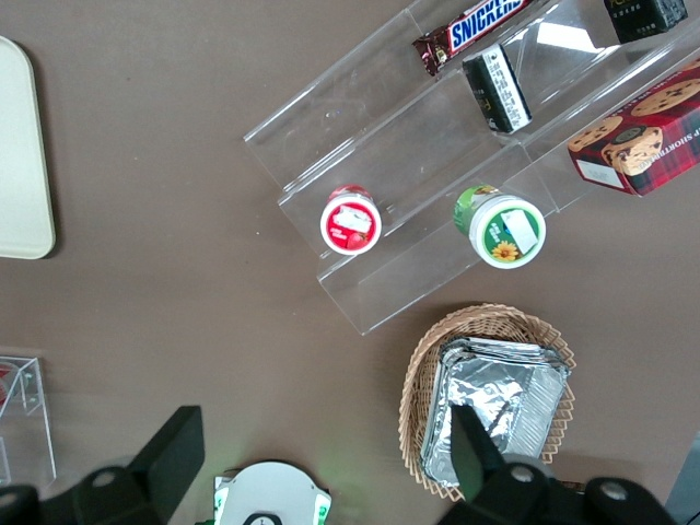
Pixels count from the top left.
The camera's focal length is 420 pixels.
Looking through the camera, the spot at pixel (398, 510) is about 71.6 cm away.
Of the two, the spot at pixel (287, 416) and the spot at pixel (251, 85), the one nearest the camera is the spot at pixel (251, 85).
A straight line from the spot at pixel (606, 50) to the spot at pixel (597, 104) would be 15.6 cm long.
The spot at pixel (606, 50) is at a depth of 48.3 cm.
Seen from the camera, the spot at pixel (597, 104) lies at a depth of 38.4 cm.
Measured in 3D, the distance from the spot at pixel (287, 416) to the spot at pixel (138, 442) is 24.4 cm.
